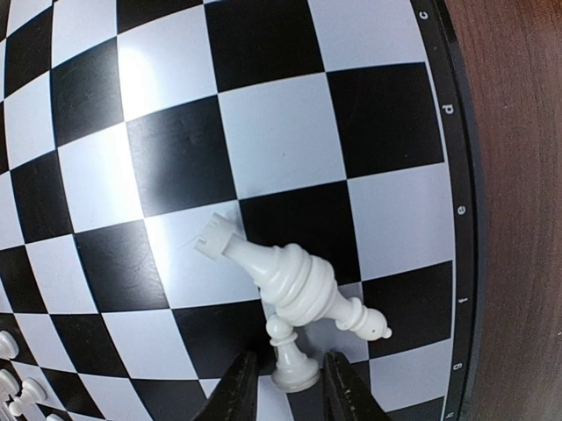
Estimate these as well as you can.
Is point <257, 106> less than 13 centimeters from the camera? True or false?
True.
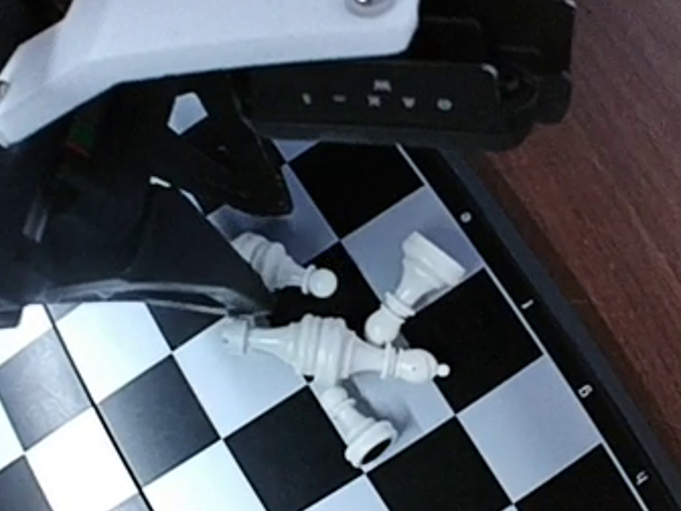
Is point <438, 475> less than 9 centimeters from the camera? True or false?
False.
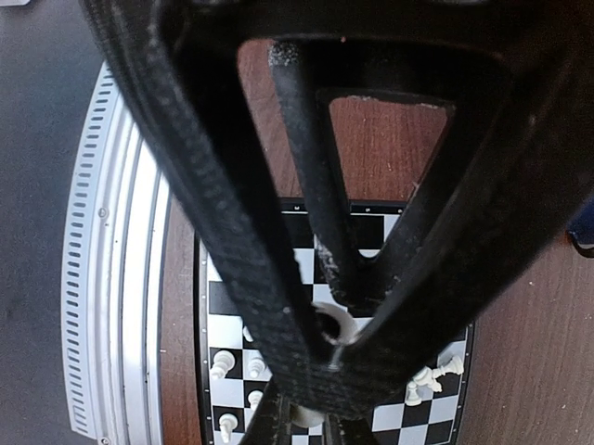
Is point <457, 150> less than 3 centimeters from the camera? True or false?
False.
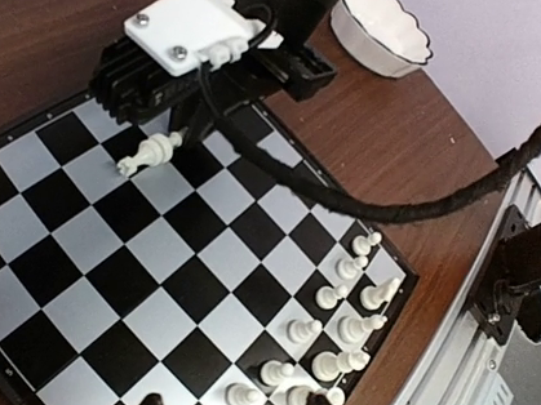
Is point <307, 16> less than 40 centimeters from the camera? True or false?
True.
